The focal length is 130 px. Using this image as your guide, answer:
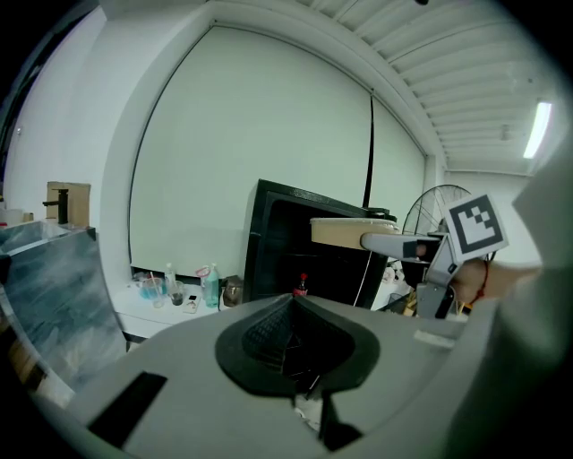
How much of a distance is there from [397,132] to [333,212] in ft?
6.540

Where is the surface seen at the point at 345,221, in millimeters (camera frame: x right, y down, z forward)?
(96, -12, 217)

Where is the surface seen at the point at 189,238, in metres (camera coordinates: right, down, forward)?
(-0.567, 0.053, 0.675)

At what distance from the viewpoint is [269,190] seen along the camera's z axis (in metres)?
0.261

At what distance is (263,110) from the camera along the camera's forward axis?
70.8 cm

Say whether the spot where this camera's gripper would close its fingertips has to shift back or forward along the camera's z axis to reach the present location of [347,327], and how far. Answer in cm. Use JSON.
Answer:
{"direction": "back", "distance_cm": 5.2}

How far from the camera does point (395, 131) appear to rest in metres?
1.218

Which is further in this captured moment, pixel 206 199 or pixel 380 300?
pixel 380 300

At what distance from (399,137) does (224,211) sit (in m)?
2.200

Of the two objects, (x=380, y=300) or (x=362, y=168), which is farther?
(x=380, y=300)

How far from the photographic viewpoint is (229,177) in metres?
0.716

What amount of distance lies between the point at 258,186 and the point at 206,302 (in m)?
0.780

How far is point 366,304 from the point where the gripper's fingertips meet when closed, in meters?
0.421

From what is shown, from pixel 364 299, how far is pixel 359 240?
324 millimetres

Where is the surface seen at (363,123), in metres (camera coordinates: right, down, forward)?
(0.717, -1.013, 1.001)

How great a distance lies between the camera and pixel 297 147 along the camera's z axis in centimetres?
82.8

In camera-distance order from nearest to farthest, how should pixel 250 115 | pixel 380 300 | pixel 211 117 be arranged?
1. pixel 211 117
2. pixel 250 115
3. pixel 380 300

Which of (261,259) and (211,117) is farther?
(211,117)

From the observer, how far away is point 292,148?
2.675ft

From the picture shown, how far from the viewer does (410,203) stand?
4.855 feet

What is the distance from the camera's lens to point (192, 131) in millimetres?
592

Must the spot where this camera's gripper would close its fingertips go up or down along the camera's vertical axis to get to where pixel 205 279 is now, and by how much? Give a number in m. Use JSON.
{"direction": "down", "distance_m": 0.215}

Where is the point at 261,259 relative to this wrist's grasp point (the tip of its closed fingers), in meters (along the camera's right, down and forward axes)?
(-0.064, 0.012, 0.170)

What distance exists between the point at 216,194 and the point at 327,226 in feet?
2.267

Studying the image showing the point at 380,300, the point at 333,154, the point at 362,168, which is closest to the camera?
the point at 333,154

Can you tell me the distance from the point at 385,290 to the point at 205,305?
176.9cm

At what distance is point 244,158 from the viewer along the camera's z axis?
72.8cm
